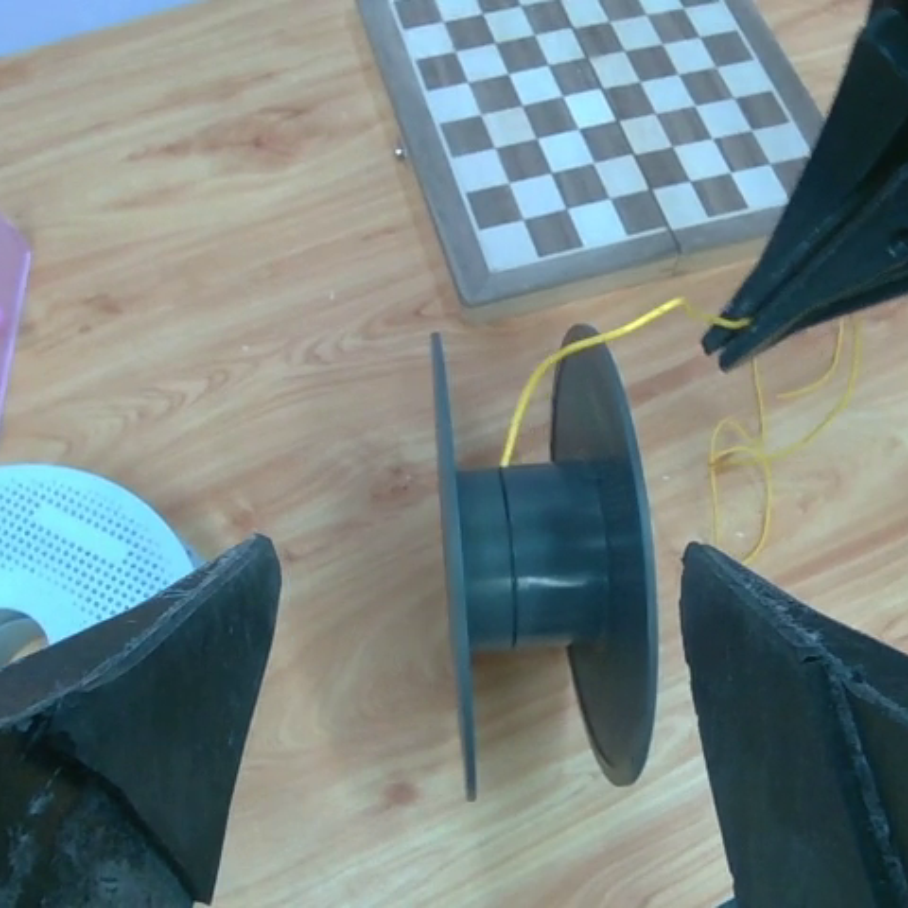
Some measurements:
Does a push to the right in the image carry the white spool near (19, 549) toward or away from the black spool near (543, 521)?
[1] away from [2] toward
[2] toward
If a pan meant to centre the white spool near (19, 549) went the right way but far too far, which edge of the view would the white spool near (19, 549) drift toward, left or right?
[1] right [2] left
[1] right
